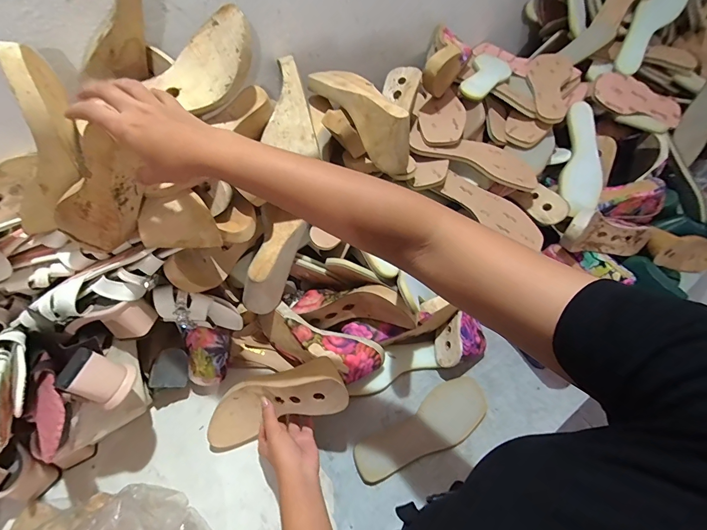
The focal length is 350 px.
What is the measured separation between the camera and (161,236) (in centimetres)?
44.1

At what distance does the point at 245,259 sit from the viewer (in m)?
0.622

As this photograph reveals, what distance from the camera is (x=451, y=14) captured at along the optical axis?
1.001 metres

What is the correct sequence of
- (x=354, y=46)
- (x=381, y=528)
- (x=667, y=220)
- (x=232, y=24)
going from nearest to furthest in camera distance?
(x=232, y=24), (x=381, y=528), (x=354, y=46), (x=667, y=220)

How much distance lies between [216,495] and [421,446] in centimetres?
31.1

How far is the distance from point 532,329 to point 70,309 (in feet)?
1.738

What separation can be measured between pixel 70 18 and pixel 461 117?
22.68 inches

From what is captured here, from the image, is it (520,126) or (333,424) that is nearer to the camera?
(333,424)

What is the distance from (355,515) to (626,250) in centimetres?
68.5

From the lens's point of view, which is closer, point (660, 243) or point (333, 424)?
point (333, 424)

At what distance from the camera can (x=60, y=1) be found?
1.308 feet

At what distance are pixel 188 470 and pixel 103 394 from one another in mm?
192

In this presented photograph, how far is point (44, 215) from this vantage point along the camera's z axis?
0.446m

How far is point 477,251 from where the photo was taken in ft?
0.900

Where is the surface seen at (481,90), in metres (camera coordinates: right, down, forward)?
(0.252, -0.344, 0.696)

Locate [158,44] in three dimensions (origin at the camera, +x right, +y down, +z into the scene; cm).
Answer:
(-26.3, -29.8, 47.8)

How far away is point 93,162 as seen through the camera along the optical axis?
368 mm

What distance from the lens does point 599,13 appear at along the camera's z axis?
0.795 meters

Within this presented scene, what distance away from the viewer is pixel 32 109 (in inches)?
14.13

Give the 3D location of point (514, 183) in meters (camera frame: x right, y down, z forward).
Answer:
(0.283, -0.144, 0.624)

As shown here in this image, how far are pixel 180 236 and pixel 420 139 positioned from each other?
0.425 meters

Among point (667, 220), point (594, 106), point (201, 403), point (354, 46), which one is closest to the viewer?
point (201, 403)

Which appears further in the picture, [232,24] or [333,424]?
[333,424]
